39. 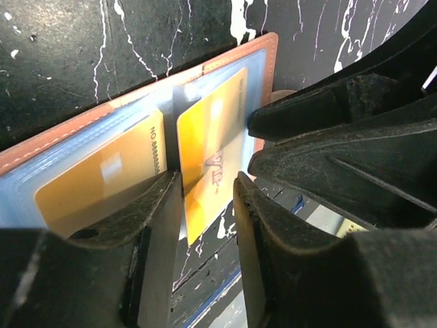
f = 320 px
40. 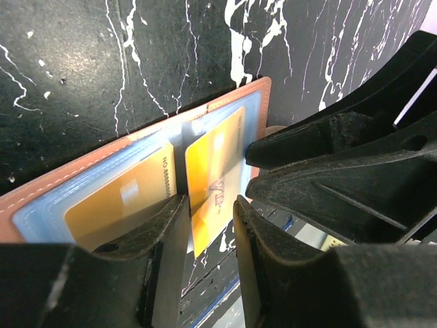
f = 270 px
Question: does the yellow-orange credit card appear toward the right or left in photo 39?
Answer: Left.

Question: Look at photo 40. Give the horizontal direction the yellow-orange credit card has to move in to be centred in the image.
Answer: Right.

